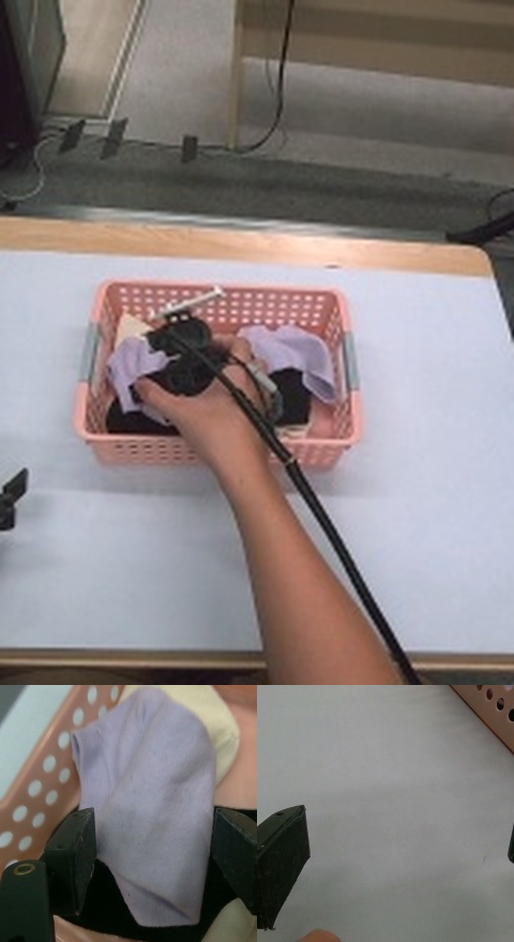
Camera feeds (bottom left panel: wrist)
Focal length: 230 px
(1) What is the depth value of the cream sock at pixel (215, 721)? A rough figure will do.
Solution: I'd say 12 centimeters.
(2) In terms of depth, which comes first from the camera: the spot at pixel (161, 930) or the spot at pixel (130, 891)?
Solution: The spot at pixel (130, 891) is in front.
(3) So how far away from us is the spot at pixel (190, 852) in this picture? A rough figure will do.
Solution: 9 centimeters or so.
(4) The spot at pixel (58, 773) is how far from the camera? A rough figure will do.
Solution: It's about 13 centimeters away.
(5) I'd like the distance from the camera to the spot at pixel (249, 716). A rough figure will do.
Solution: Close to 14 centimeters.
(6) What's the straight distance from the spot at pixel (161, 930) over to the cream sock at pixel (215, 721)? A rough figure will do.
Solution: About 12 centimeters.
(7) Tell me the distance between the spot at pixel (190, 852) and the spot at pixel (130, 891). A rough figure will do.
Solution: Approximately 3 centimeters.
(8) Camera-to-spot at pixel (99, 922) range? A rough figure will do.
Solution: 13 centimeters from the camera.
